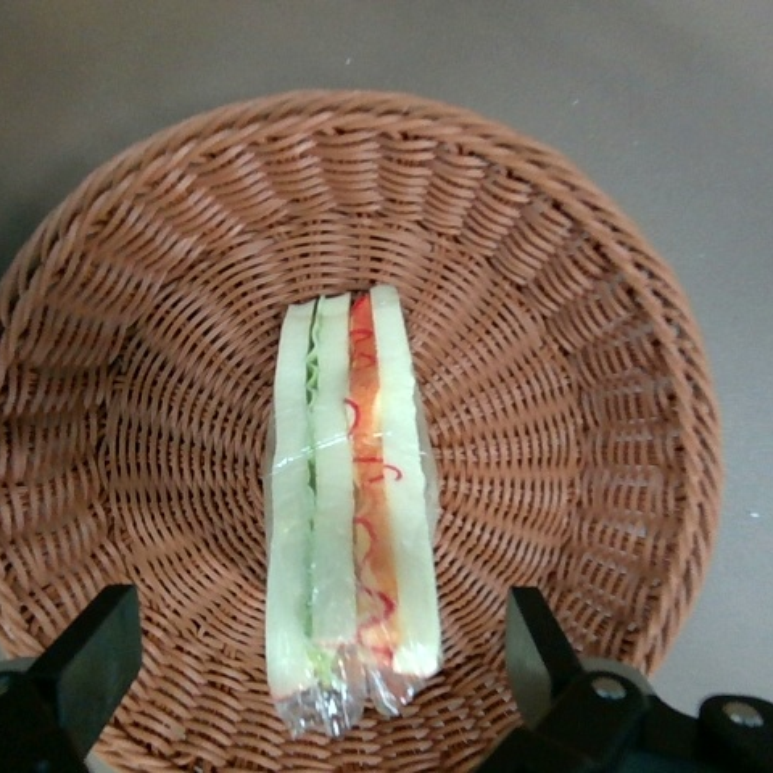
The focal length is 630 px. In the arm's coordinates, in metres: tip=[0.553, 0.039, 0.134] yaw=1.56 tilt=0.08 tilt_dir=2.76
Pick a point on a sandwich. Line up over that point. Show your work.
Sandwich: at (347, 516)
Spot straight below the gripper: (330, 574)
Error right in the picture ~ 0.005 m
Error up in the picture ~ 0.012 m
Picture right, in the arm's axes = (cos(yaw), sin(yaw)) = (cos(1.56), sin(1.56)) = (0.011, 1.000)
Picture up, in the arm's axes = (-sin(yaw), cos(yaw)) = (-1.000, 0.011)
Move = error right * picture right + error up * picture up = 0.005 * (0.011, 1.000) + 0.012 * (-1.000, 0.011) = (-0.012, 0.005) m
Goal = tip + move = (0.553, 0.039) + (-0.012, 0.005) = (0.541, 0.044) m
Length of the move = sqrt((-0.012)**2 + 0.005**2) = 0.013 m
Lined up already (within 0.02 m)? 0.013 < 0.02, so yes
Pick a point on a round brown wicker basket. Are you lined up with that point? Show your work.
Round brown wicker basket: at (580, 322)
Spot straight below the gripper: (330, 574)
Error right in the picture ~ 0.102 m
Error up in the picture ~ 0.072 m
Picture right, in the arm's axes = (cos(yaw), sin(yaw)) = (cos(1.56), sin(1.56)) = (0.011, 1.000)
Picture up, in the arm's axes = (-sin(yaw), cos(yaw)) = (-1.000, 0.011)
Move = error right * picture right + error up * picture up = 0.102 * (0.011, 1.000) + 0.072 * (-1.000, 0.011) = (-0.071, 0.103) m
Goal = tip + move = (0.553, 0.039) + (-0.071, 0.103) = (0.482, 0.142) m
Length of the move = sqrt((-0.071)**2 + 0.103**2) = 0.125 m
Lined up (within 0.02 m)? 0.125 >= 0.02, so no
